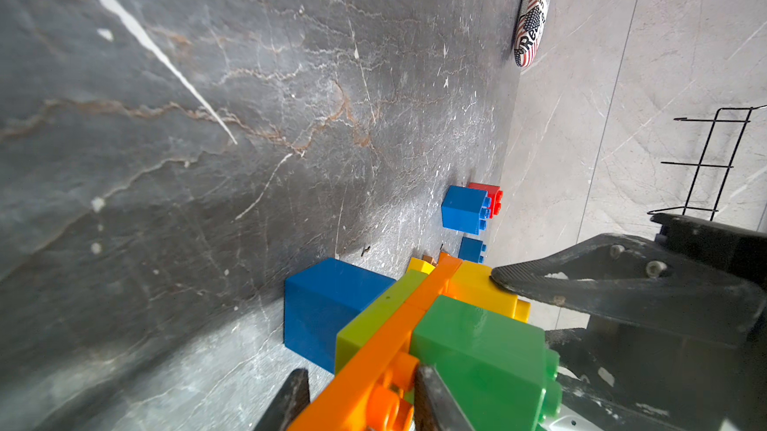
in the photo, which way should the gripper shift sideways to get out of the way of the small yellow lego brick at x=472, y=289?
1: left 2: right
1
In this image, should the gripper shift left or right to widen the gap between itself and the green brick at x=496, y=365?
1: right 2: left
2
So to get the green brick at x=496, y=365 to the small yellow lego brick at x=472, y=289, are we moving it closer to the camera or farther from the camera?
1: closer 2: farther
2
